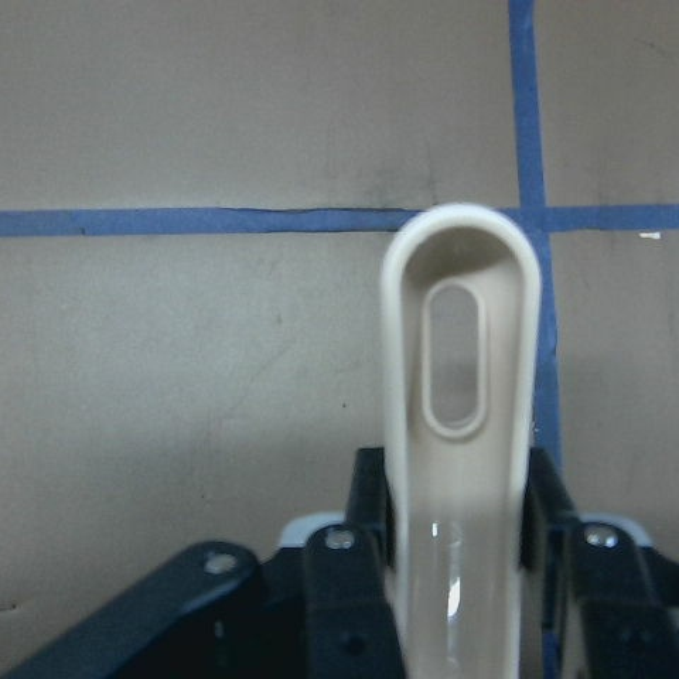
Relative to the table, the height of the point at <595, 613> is 15 cm.
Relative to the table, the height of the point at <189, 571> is 13 cm.
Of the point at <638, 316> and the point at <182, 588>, the point at <638, 316> is lower.
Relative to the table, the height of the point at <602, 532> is 13 cm.
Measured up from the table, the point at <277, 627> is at 13 cm.
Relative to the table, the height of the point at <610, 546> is 13 cm.
